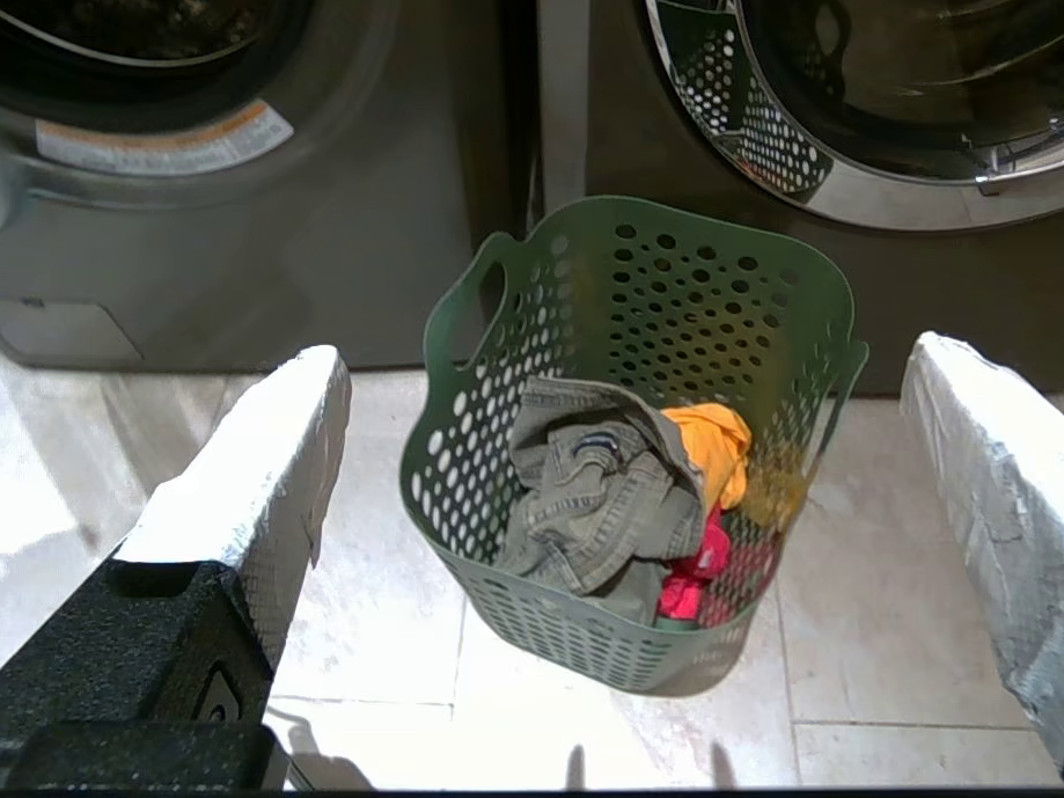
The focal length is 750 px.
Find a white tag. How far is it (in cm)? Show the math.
Position in the image: (206, 148)
Edge pixels: (41, 154), (293, 130)
Size in the image = √((293 − 41)² + (154 − 130)²) = 253 px
Real size ≈ 25.1 cm
Distance = focal length × real size / size in the image = 750 × 25.1 / 253 = 74.4 cm
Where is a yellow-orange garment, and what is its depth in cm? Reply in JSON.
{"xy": [716, 430], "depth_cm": 80.7}
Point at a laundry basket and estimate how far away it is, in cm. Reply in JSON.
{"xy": [680, 305], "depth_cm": 77.9}
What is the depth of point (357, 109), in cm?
65.4
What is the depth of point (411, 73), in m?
0.626
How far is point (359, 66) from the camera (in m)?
0.639
